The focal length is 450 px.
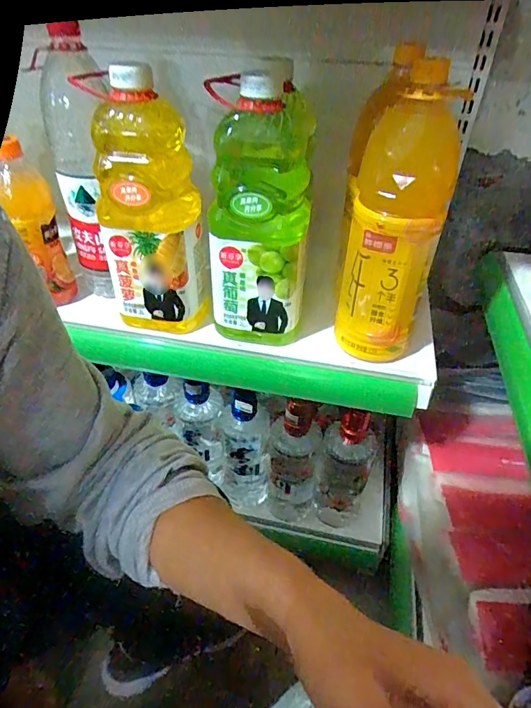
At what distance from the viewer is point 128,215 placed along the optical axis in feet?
1.549

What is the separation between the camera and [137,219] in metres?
0.473

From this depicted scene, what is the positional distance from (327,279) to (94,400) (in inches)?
16.40

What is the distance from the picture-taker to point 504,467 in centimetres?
62.6

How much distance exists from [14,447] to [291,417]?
36.7 cm

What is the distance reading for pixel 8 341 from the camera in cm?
24.4

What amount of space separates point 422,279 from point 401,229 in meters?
0.086

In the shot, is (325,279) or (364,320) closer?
(364,320)

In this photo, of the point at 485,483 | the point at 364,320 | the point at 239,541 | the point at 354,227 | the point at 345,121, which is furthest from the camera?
the point at 485,483

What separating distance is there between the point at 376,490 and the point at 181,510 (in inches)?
21.03

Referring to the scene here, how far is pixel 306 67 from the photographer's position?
427mm

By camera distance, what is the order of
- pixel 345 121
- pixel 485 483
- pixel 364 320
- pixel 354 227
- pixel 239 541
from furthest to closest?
pixel 485 483
pixel 364 320
pixel 354 227
pixel 345 121
pixel 239 541

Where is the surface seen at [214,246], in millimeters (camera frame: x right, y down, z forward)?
(-55, -116, 484)

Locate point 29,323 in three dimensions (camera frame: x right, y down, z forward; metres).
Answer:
(-0.135, -0.017, 0.257)

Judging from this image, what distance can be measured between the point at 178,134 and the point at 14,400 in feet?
0.991

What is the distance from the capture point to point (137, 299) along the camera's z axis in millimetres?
540

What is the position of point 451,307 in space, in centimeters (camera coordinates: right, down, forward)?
(28.9, -7.2, 69.6)

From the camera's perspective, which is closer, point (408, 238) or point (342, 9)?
point (342, 9)

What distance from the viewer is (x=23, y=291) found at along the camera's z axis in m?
0.251

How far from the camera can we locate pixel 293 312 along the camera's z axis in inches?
20.79

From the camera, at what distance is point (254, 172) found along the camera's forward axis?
43.8cm

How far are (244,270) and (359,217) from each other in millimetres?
131
